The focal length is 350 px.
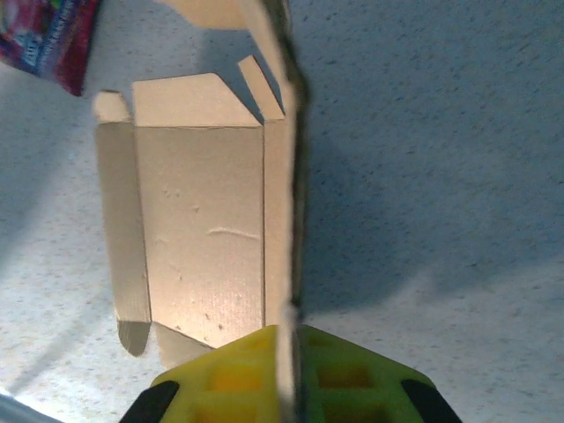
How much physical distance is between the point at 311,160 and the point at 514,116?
16.3 cm

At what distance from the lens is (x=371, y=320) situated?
0.297m

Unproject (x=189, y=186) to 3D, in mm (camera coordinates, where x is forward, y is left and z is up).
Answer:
(275, 74, 23)

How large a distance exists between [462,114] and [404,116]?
0.044m

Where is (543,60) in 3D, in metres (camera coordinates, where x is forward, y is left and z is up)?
(0.261, -0.199, 0.118)

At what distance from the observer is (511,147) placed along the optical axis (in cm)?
26.8

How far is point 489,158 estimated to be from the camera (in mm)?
272

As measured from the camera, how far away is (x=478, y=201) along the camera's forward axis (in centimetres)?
27.5

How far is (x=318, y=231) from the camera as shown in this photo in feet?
1.000

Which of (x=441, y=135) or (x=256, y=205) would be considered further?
(x=441, y=135)

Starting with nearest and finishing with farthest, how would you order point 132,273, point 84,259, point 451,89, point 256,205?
point 256,205 < point 451,89 < point 132,273 < point 84,259

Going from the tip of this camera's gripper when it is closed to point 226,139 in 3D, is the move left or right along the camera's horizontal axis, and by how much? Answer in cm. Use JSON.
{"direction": "left", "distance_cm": 4.3}

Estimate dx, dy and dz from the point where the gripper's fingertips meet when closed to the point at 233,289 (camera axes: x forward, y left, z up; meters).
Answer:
(0.182, 0.041, -0.025)

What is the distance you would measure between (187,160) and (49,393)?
31.9 cm

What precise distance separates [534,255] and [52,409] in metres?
0.499

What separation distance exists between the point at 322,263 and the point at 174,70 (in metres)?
0.233

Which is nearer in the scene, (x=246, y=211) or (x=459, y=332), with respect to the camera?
(x=246, y=211)

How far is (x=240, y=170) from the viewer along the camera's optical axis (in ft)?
0.830

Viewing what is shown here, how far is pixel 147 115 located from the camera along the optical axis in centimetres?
28.4

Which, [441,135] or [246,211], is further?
[441,135]

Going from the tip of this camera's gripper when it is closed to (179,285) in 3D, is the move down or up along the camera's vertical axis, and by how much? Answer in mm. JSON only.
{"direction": "down", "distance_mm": 26}

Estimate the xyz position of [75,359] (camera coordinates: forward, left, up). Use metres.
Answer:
(0.367, 0.224, -0.156)

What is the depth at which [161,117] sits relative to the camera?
0.904 ft

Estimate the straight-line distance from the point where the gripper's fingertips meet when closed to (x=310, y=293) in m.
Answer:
0.219

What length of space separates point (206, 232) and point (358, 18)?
8.69 inches

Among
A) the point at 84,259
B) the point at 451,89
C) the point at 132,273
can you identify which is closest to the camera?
the point at 451,89

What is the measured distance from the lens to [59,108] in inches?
14.27
